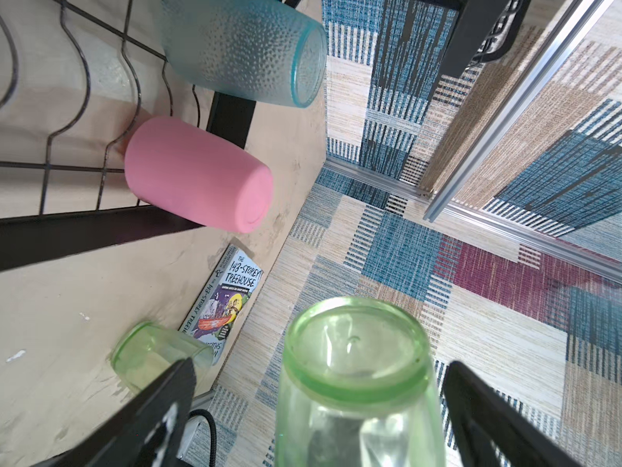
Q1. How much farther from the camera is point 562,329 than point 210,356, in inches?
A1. 12.8

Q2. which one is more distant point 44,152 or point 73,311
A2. point 73,311

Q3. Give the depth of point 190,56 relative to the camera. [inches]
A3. 7.9

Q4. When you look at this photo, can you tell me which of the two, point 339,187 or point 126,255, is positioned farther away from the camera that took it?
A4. point 339,187

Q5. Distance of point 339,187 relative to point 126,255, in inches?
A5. 27.2

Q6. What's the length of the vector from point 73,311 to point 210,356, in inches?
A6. 6.2

